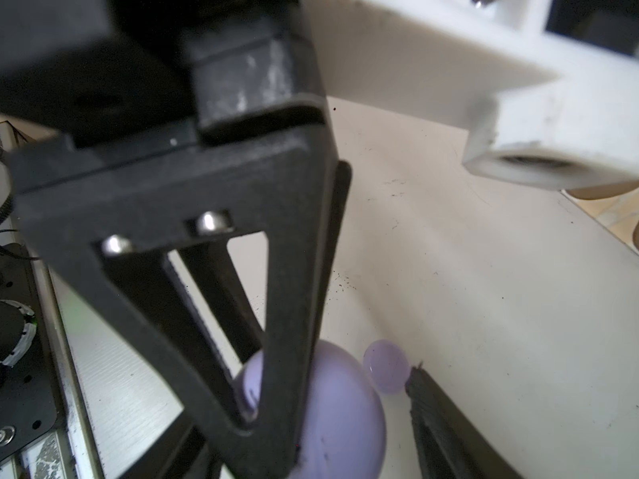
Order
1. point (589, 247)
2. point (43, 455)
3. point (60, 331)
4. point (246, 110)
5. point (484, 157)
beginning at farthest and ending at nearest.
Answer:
point (589, 247)
point (60, 331)
point (43, 455)
point (484, 157)
point (246, 110)

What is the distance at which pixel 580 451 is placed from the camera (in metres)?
0.29

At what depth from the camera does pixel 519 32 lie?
0.172ft

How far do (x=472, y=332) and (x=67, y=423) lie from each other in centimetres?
42.7

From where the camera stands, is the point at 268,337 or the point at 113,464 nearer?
the point at 268,337

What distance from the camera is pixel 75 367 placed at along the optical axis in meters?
0.27

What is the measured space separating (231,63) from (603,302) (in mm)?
544

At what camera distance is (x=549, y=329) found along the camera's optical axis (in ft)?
1.14

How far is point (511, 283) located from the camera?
0.37 meters

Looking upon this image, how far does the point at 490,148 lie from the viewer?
2.57 inches

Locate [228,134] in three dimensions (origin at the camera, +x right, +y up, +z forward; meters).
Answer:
(-0.016, 0.017, 0.047)

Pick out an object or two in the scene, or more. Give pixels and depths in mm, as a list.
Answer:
- case [342, 414]: 76 mm

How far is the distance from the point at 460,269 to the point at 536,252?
13.7cm

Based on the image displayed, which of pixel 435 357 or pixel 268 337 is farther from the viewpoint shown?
pixel 435 357

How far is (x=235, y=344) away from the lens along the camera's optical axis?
101 mm

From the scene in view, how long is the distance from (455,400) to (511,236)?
25.3cm

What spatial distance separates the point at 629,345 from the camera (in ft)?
1.15

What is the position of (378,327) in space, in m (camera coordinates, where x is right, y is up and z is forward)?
(0.071, -0.098, 0.323)
